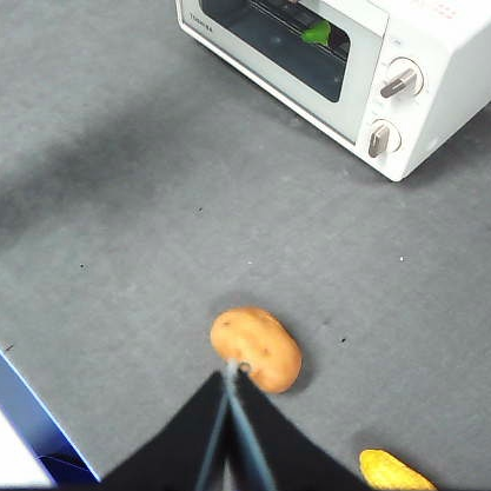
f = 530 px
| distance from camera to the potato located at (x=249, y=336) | 47.1 cm |
